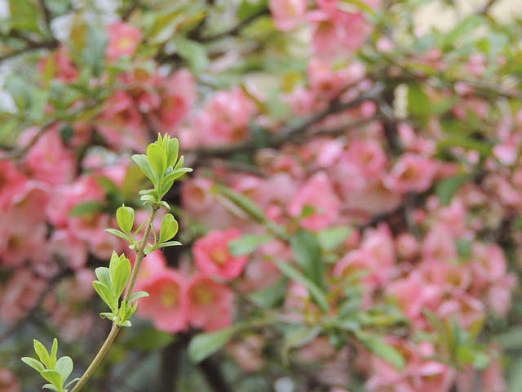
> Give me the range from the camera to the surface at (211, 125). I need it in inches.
Around 25.6 in.
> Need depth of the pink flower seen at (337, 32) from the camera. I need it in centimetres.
Its depth is about 60.8 cm.
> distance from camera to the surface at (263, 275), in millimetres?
Maybe 588 mm.
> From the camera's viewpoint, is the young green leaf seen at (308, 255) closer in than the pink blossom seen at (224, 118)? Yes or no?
yes
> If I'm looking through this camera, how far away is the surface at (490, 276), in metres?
0.672 m or so.
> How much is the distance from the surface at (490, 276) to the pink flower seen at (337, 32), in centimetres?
About 19.8 cm apart.
